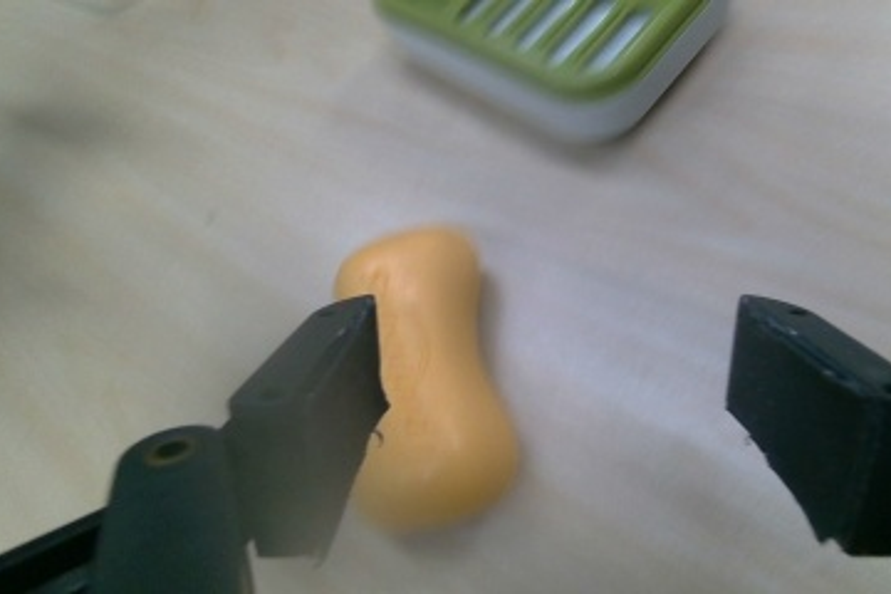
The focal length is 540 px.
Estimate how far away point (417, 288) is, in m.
0.164
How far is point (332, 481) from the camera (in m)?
0.076
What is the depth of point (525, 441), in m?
0.168
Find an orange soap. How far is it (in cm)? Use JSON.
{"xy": [439, 471], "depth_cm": 14.1}
